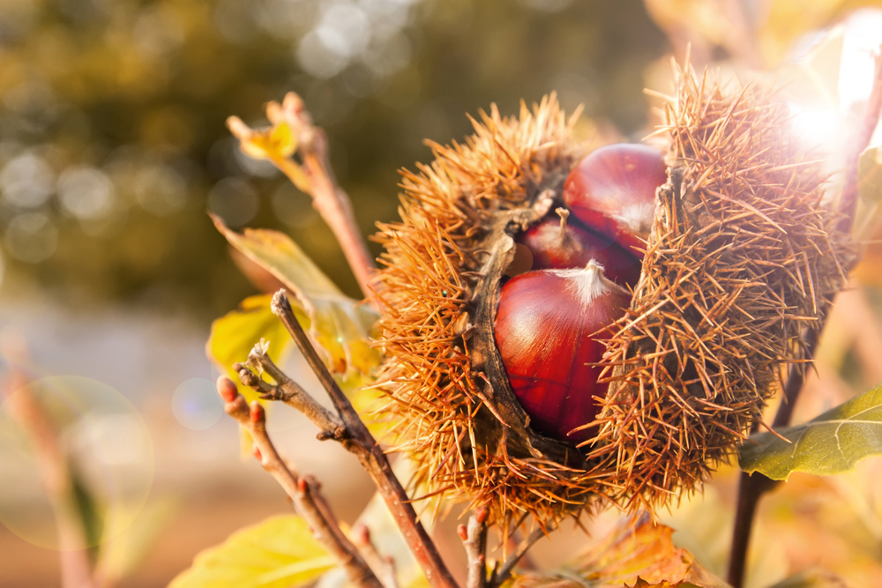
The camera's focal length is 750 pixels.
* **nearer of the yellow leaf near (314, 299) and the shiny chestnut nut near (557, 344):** The shiny chestnut nut.
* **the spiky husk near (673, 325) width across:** 8 centimeters.
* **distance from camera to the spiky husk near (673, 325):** 11 centimeters.
